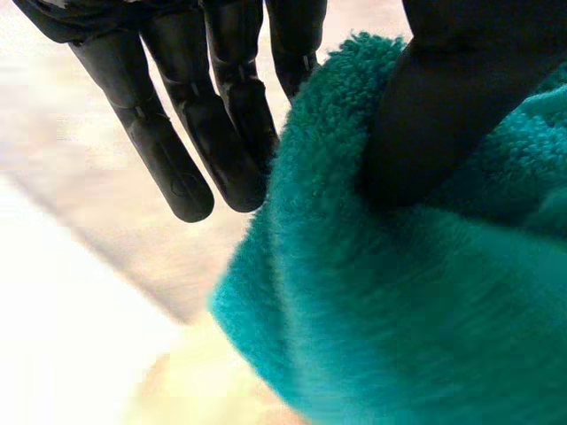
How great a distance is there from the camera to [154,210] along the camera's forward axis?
0.555m

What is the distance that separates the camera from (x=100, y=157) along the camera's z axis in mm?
523

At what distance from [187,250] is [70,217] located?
0.185 m

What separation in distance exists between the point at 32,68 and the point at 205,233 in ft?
1.102

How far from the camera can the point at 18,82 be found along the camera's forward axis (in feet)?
1.573

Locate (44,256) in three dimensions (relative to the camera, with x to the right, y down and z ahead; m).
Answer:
(-0.375, 0.064, 0.540)

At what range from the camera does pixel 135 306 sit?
575 mm

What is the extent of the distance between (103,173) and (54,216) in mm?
101

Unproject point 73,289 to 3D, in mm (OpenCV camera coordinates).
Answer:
(-341, 121, 557)

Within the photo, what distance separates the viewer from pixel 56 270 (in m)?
0.548

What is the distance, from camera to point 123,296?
574mm

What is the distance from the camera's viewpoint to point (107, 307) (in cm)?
57.0

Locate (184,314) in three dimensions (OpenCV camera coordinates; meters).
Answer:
(-0.173, 0.172, 0.601)

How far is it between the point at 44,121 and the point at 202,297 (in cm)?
35.9

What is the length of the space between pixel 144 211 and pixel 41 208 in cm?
15.1

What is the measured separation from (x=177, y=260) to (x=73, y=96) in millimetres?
290

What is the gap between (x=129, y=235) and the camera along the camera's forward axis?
0.558m

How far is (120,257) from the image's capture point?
563 millimetres
